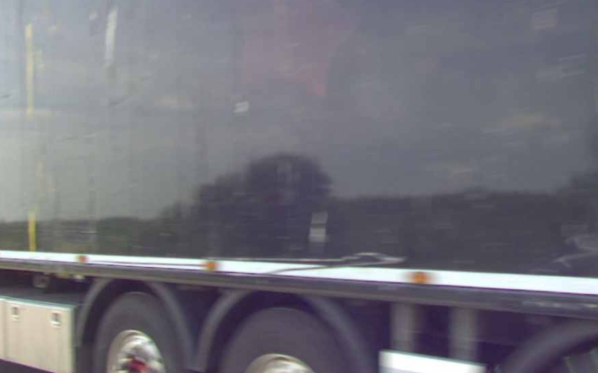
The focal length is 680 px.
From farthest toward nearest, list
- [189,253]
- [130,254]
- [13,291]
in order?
[13,291], [130,254], [189,253]

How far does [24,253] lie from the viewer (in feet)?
16.7

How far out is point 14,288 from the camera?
19.5 ft

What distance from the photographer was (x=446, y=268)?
2.61 m

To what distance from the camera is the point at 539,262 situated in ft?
7.77

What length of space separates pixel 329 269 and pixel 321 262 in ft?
0.17

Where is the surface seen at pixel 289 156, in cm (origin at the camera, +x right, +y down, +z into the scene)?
(-4, -14, 323)

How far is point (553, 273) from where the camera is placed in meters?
2.32

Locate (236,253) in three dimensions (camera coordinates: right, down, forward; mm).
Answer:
(-313, 338, 3479)

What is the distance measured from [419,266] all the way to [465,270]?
0.23 meters

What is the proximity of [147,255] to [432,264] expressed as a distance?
73.3 inches

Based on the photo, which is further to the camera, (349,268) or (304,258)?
(304,258)

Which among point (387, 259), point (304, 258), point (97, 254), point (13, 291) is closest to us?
point (387, 259)

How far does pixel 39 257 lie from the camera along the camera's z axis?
16.2 feet

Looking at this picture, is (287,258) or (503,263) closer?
(503,263)

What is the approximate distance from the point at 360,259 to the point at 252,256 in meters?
0.65

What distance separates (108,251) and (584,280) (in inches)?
115

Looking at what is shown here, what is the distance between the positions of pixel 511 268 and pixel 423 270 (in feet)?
1.37

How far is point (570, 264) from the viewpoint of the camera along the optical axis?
233 centimetres

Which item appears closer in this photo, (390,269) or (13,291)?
(390,269)

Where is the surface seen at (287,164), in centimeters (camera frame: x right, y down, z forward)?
(-5, -10, 325)

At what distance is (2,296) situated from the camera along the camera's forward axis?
22.9 ft

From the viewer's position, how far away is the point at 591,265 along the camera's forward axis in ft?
7.37
